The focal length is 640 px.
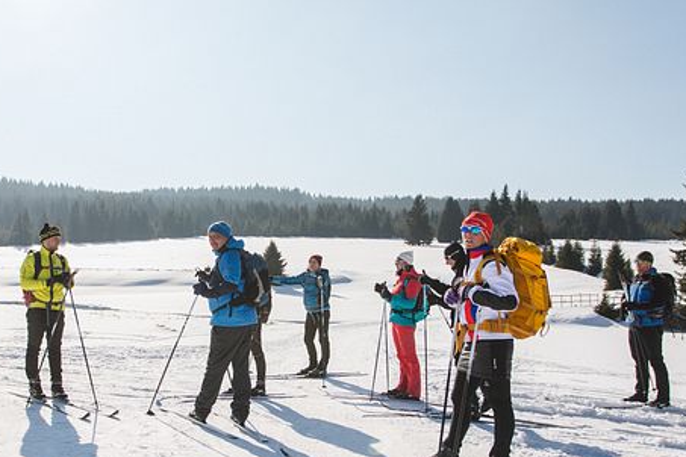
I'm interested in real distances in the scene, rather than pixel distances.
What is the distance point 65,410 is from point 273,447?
2800 mm

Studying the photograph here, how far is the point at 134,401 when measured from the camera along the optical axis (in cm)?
813

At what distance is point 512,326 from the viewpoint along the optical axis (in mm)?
5318

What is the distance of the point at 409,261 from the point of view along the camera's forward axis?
9301mm

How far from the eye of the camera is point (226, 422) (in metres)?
7.09

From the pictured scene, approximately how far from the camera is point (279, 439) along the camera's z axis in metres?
6.55

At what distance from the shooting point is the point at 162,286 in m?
47.9

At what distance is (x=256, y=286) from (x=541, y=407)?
4328 mm

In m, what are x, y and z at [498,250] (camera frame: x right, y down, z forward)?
(1.33, 0.19, 5.49)

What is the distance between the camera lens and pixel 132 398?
8.38m

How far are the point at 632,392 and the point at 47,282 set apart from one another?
28.8 feet

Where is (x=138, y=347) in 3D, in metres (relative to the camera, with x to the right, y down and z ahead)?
(-4.83, 2.80, 14.84)

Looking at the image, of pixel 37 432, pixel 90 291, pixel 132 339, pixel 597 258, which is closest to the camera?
pixel 37 432

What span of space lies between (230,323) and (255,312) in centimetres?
30

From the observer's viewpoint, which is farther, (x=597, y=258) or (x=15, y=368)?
(x=597, y=258)

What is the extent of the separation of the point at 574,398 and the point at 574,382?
182cm

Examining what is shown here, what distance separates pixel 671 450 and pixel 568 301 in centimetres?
3777

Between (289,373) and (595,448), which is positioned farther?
(289,373)

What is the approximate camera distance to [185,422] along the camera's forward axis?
22.6 ft

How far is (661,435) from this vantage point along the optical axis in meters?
7.14

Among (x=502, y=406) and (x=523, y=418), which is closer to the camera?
(x=502, y=406)

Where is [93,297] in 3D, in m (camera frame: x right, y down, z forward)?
(-16.13, 4.45, 40.47)

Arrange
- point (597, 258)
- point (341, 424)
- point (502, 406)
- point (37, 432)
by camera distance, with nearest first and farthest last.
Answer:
point (502, 406) → point (37, 432) → point (341, 424) → point (597, 258)
